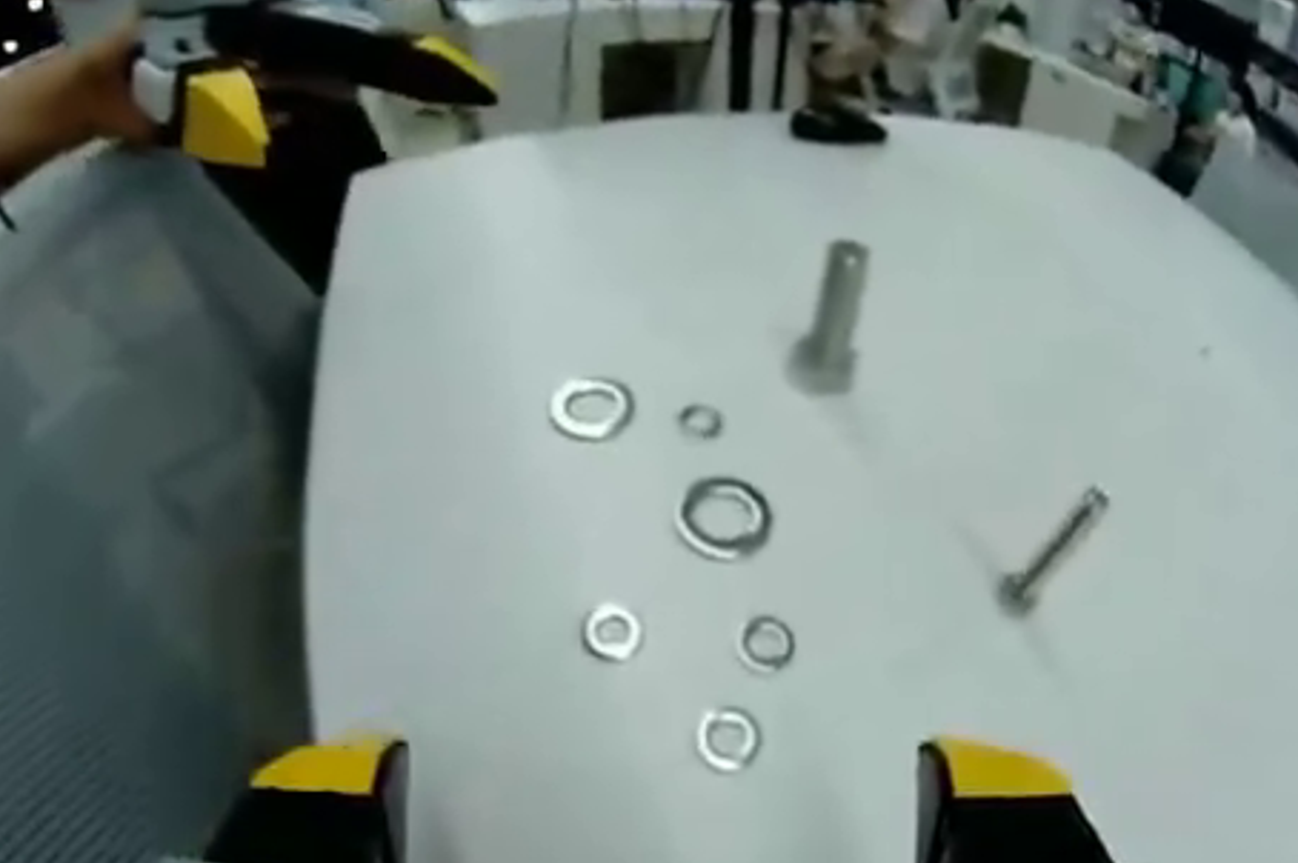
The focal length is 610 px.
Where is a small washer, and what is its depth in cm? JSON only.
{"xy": [578, 392], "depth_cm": 26.0}
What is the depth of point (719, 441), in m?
0.240
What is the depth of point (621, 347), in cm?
28.0
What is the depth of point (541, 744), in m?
0.164
